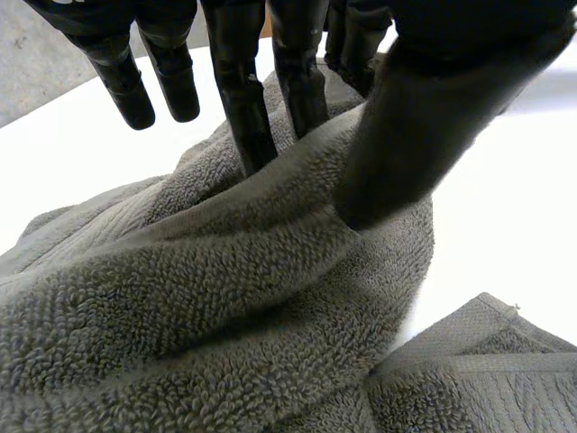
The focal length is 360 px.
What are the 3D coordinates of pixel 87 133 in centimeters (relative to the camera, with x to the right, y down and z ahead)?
(-32.8, -14.0, 57.3)

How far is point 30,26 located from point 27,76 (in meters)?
0.09

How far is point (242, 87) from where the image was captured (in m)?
0.15

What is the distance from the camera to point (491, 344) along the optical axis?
146 mm

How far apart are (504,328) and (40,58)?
86.6cm

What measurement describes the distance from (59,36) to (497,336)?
898 millimetres

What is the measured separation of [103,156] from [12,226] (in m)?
0.16

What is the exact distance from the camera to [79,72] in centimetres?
75.8

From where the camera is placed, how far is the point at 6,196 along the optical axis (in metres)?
0.45

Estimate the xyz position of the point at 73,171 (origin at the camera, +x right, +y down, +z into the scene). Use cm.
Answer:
(-30.0, -6.6, 48.8)

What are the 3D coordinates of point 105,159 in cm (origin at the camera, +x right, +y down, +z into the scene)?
(-26.5, -8.7, 50.6)

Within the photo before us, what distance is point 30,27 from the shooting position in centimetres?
66.5

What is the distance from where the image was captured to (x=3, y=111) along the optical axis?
2.077 feet

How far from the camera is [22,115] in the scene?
0.66 meters

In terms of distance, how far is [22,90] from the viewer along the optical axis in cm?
66.0

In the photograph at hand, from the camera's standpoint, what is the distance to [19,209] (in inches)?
16.76
